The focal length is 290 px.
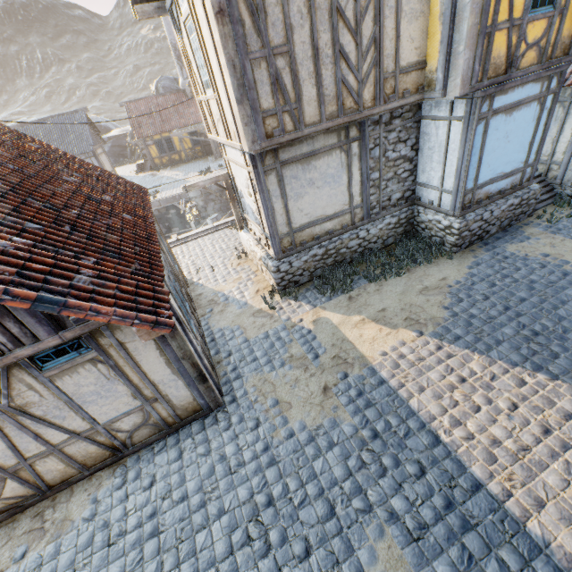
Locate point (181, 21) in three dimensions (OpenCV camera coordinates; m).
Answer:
(-2.30, -5.84, 6.30)

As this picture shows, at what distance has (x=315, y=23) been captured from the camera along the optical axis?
17.1ft

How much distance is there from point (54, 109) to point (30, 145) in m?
88.0

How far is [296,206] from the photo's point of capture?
7527 mm

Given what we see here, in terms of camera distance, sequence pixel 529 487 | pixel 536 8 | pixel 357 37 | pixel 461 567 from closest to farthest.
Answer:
pixel 461 567
pixel 529 487
pixel 357 37
pixel 536 8

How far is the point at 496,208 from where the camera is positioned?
8203 mm

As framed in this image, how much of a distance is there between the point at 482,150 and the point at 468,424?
6.47 meters

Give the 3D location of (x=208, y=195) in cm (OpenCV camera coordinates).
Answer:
(-539, -632, 1994)

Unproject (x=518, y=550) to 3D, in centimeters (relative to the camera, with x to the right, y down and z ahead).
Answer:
(285, 324, 350)

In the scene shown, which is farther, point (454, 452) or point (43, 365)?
point (454, 452)

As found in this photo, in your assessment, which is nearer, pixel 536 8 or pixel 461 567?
pixel 461 567

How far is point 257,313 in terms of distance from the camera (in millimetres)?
8000

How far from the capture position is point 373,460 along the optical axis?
4.57 meters

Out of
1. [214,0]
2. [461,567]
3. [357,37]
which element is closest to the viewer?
[461,567]

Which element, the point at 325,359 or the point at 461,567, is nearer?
the point at 461,567

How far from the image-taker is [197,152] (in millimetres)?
28594

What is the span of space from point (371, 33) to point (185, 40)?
14.2 feet

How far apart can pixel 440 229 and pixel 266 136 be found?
5801 mm

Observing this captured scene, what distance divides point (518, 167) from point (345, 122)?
18.4ft

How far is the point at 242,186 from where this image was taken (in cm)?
833

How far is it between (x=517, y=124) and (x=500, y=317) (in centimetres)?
506

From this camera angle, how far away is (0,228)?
3408 millimetres

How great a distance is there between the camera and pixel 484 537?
3.65 metres
